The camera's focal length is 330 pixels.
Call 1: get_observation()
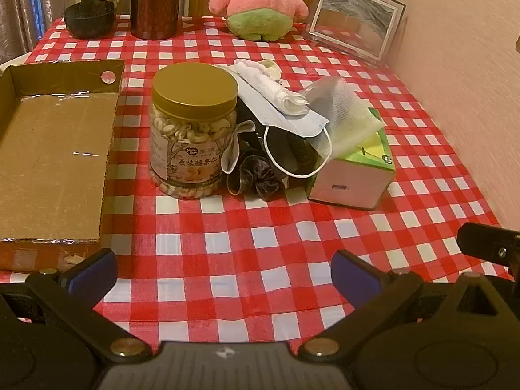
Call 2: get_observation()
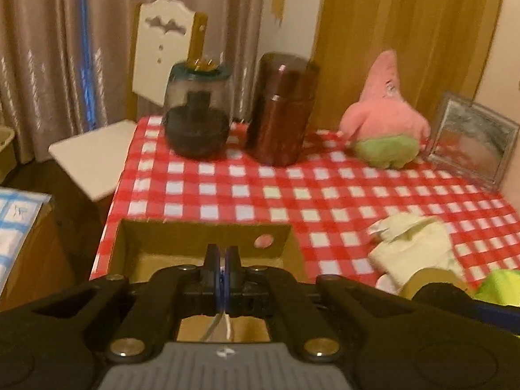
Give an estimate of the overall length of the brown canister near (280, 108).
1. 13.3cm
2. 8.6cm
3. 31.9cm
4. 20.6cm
4

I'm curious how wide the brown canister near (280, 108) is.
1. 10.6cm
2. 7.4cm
1

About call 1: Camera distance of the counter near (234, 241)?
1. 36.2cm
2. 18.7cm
1

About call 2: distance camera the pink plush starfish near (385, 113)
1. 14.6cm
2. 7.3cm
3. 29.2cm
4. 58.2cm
4

